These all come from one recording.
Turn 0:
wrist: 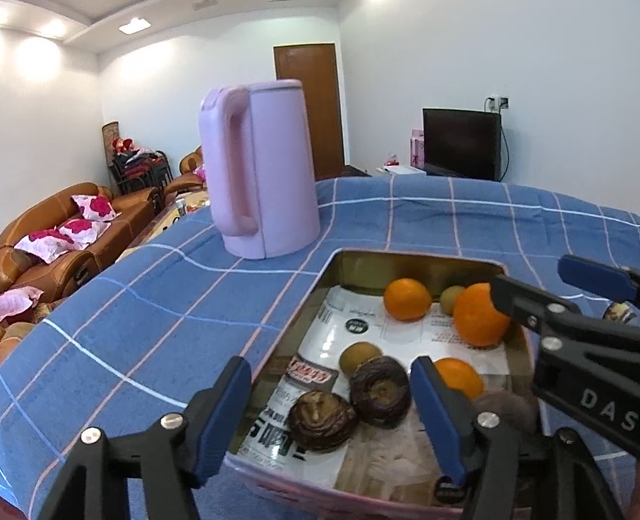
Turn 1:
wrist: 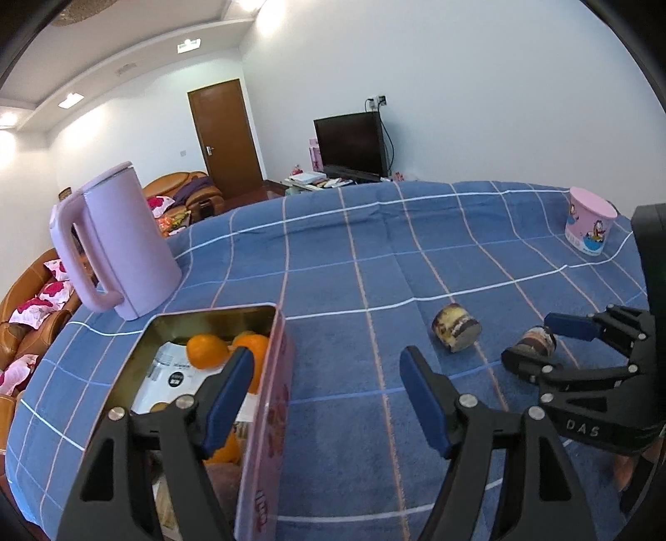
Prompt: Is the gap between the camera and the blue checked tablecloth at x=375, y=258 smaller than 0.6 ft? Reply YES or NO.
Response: NO.

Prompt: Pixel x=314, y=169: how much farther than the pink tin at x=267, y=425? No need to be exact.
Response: The additional distance from the camera to pixel x=314, y=169, beyond the pink tin at x=267, y=425, is 7 ft.

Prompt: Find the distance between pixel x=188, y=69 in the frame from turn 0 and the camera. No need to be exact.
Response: The estimated depth of pixel x=188, y=69 in the frame from turn 0 from the camera is 10 ft.

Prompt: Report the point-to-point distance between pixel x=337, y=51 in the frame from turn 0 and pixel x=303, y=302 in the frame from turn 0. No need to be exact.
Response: The distance separating pixel x=337, y=51 in the frame from turn 0 and pixel x=303, y=302 in the frame from turn 0 is roughly 15 ft.

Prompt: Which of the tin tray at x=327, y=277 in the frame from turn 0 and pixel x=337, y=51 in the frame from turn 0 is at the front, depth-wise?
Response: Of the tin tray at x=327, y=277 in the frame from turn 0 and pixel x=337, y=51 in the frame from turn 0, the camera is closer to the tin tray at x=327, y=277 in the frame from turn 0.

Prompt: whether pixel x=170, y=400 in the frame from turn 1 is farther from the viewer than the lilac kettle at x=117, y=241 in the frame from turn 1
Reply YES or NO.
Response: NO.

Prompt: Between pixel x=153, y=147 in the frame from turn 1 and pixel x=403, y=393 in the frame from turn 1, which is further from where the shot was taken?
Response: Of pixel x=403, y=393 in the frame from turn 1 and pixel x=153, y=147 in the frame from turn 1, the one farther from the camera is pixel x=153, y=147 in the frame from turn 1.

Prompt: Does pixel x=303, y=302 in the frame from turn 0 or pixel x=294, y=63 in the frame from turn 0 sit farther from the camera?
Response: Between pixel x=303, y=302 in the frame from turn 0 and pixel x=294, y=63 in the frame from turn 0, the more distant from the lens is pixel x=294, y=63 in the frame from turn 0.

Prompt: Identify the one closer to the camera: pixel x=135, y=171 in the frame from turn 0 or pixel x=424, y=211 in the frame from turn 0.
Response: Weighing pixel x=135, y=171 in the frame from turn 0 against pixel x=424, y=211 in the frame from turn 0 for camera distance, the nearer is pixel x=424, y=211 in the frame from turn 0.

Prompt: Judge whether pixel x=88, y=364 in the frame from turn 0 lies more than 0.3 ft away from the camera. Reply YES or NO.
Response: YES.

